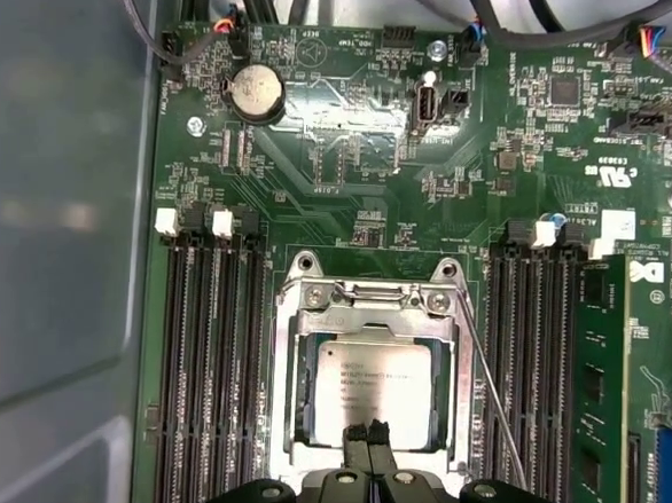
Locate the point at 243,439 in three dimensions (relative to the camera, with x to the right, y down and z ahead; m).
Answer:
(-0.035, 0.072, 0.173)

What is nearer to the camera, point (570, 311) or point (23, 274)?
point (23, 274)

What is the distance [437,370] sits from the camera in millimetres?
172

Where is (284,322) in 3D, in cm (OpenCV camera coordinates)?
(-2.0, 2.7, 17.4)

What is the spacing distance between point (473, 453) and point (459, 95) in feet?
0.449

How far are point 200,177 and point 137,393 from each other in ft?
0.289

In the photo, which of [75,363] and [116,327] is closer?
[75,363]

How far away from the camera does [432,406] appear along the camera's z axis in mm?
169

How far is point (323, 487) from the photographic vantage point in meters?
0.105

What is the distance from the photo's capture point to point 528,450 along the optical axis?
172 mm

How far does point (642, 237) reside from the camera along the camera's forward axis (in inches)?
7.05

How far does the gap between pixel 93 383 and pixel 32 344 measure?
0.119 ft

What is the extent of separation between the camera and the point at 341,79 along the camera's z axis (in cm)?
18.1

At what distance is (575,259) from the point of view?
6.52 inches

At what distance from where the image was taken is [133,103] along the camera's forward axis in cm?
16.6

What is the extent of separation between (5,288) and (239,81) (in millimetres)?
111

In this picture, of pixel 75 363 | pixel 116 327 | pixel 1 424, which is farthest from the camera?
pixel 116 327

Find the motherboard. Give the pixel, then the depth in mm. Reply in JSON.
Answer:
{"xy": [343, 154], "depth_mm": 180}
